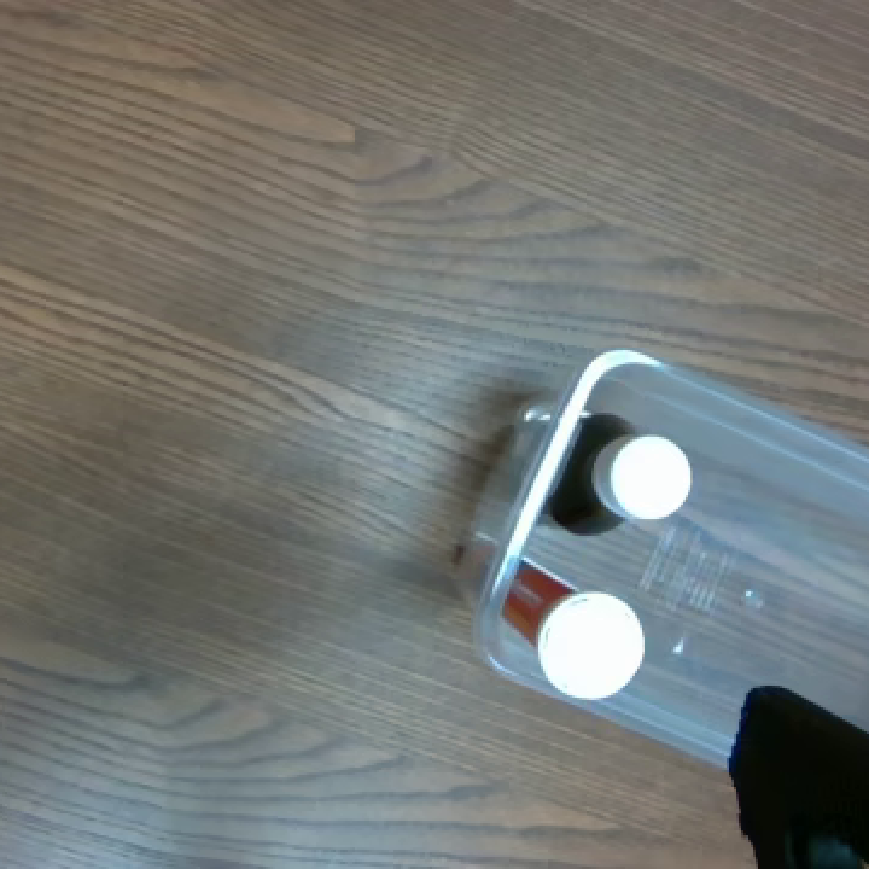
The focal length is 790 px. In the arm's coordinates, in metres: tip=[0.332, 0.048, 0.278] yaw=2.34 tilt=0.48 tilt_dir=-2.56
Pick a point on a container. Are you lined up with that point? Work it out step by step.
Container: pixel (838, 602)
Where the gripper would land: (298, 516)
Offset right in the image ≈ 0.280 m
Offset up in the image ≈ -0.044 m
Image right, in the arm's axes = (cos(yaw), sin(yaw)) = (cos(2.34), sin(2.34)) = (-0.696, 0.718)
Image up, in the arm's axes = (-sin(yaw), cos(yaw)) = (-0.718, -0.696)
Move = offset right × image right + offset up × image up = 0.280 × (-0.696, 0.718) + (-0.044) × (-0.718, -0.696) = (-0.163, 0.232) m
Target = tip + move = (0.332, 0.048) + (-0.163, 0.232) = (0.169, 0.280) m
Distance to move = √((-0.163)² + 0.232²) = 0.284 m
Lined up (within 0.02 m)? 0.284 ≥ 0.02, so no
